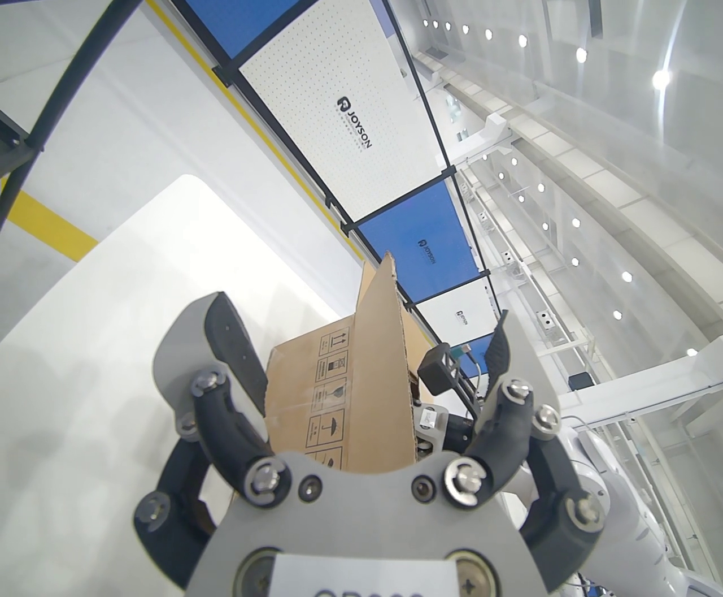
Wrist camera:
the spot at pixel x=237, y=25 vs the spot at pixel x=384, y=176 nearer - The spot at pixel x=237, y=25
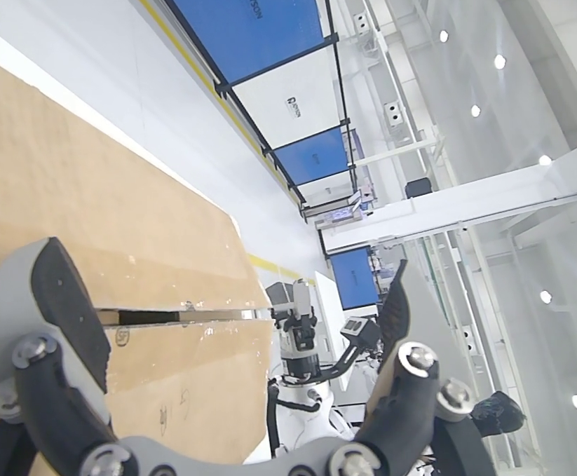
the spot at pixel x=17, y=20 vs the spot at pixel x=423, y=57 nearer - The spot at pixel x=17, y=20
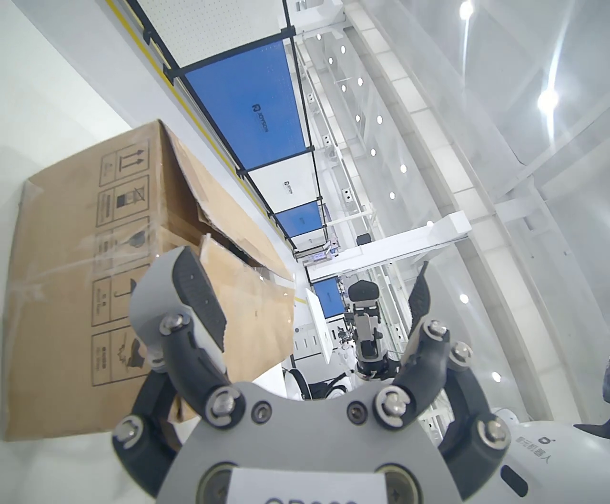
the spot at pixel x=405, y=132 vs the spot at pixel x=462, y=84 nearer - The spot at pixel x=462, y=84
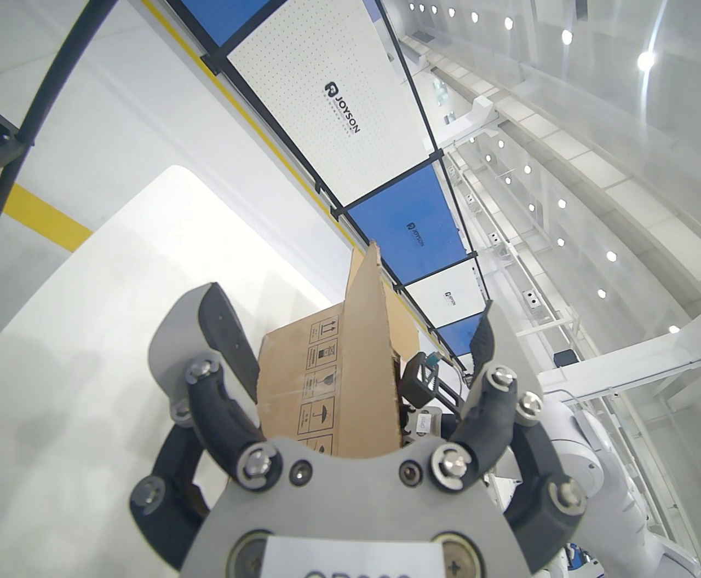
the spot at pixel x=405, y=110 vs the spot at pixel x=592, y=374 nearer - The spot at pixel x=405, y=110
